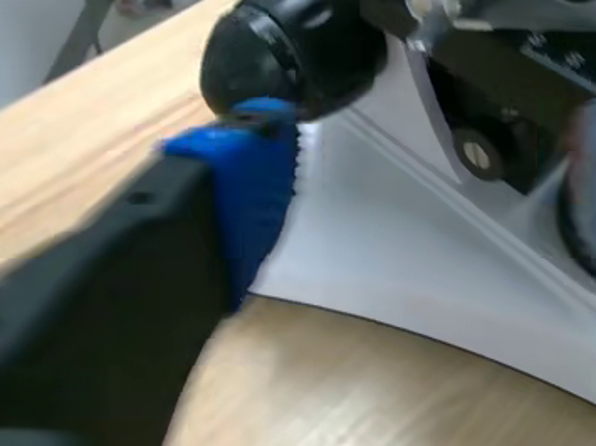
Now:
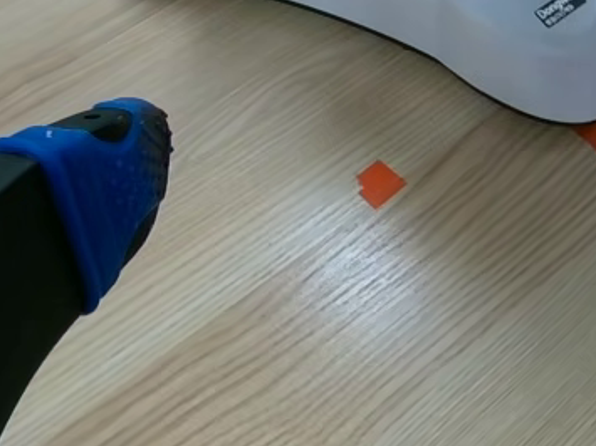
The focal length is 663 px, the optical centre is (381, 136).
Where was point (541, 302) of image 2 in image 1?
out of view
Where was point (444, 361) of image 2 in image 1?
out of view
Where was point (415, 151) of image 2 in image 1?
out of view
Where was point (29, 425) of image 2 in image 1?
out of view
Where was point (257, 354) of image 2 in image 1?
out of view
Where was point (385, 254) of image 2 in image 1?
out of view
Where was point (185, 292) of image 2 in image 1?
out of view
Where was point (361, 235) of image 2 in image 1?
out of view
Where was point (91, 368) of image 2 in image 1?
out of view
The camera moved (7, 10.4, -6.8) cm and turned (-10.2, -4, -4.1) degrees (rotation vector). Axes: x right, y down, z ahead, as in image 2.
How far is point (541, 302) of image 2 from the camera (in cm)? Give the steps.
In image 1: out of view, so can't triangulate
Depth ≈ 27.9 cm
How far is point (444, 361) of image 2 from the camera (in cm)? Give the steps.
In image 1: out of view, so can't triangulate
Depth ≈ 26.8 cm
